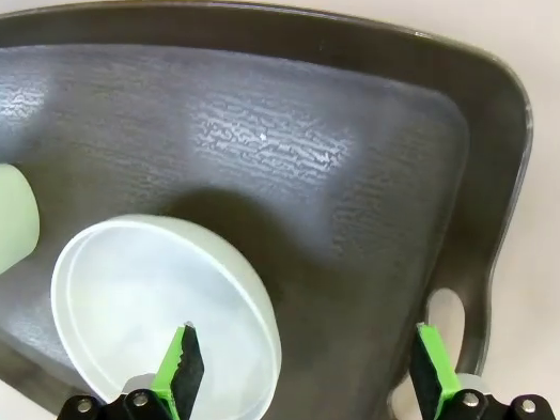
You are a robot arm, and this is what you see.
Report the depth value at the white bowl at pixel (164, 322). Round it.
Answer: The depth is 0.19 m.
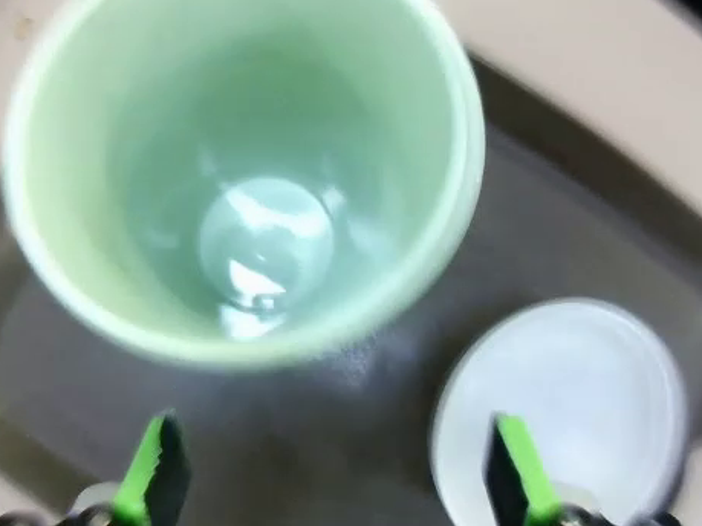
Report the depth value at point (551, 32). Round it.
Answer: The depth is 0.29 m.
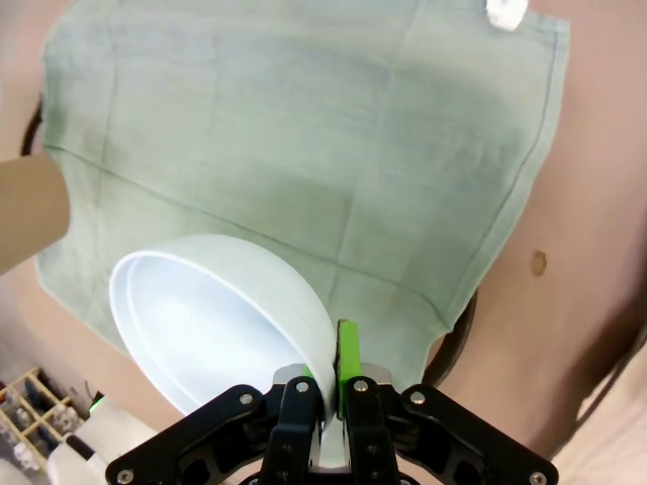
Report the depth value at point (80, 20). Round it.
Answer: The depth is 0.22 m.
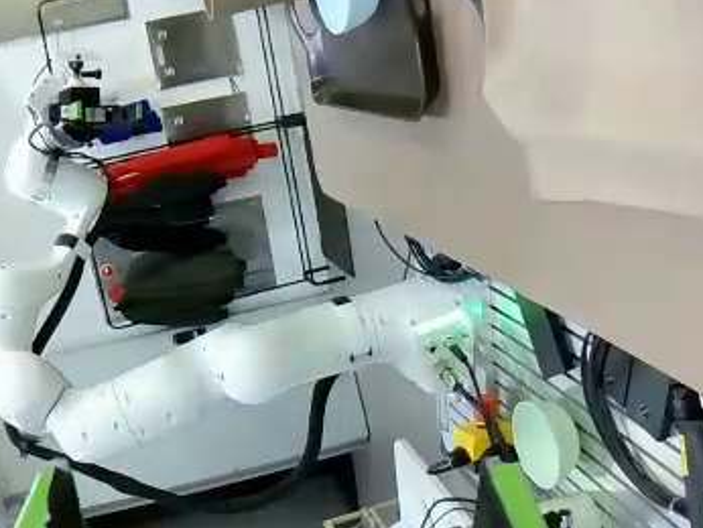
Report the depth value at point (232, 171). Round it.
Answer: The depth is 4.35 m.
